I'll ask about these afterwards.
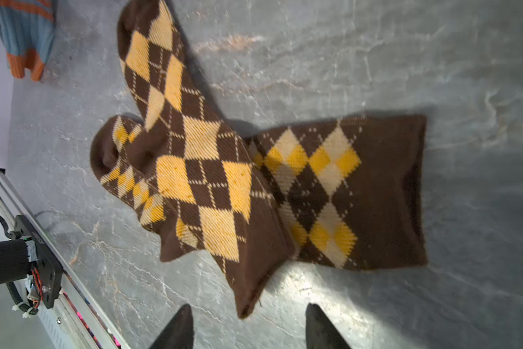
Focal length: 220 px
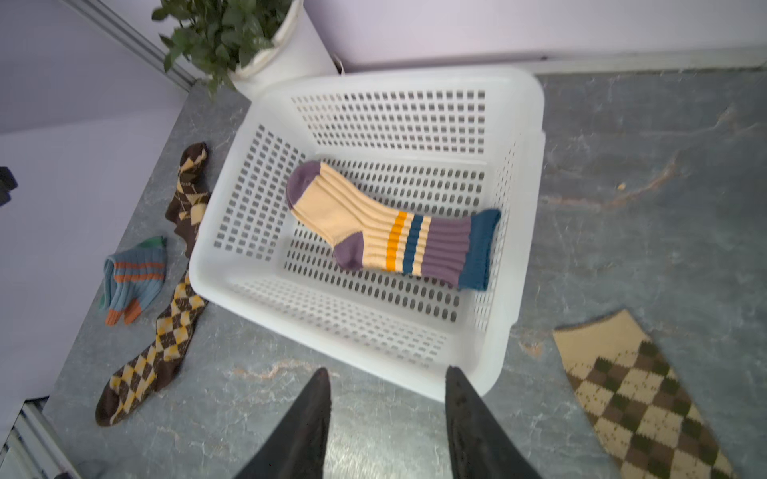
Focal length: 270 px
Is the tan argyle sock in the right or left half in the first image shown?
right

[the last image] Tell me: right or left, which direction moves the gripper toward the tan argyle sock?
right

